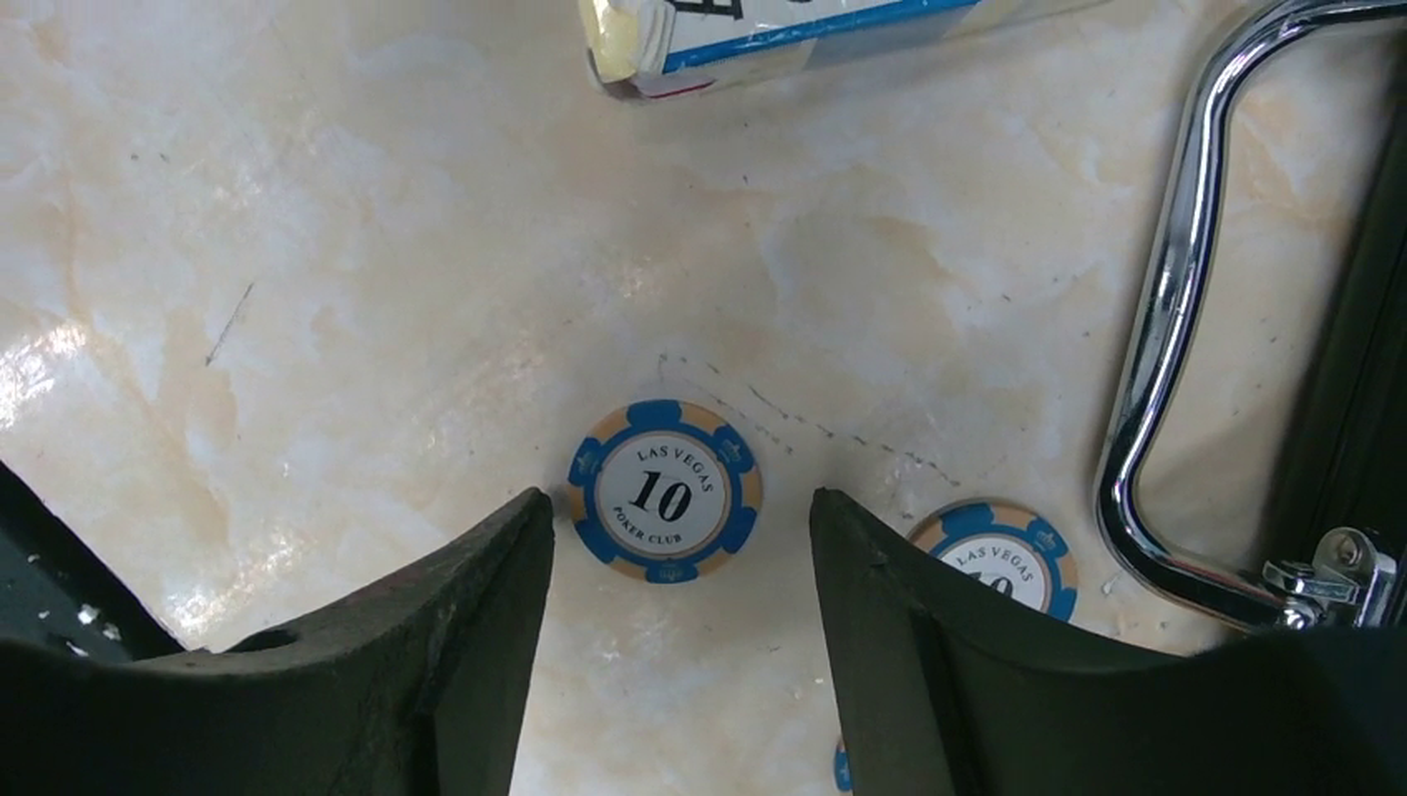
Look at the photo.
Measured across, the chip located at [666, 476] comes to 4.0 centimeters.
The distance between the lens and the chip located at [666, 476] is 15.0 centimeters.
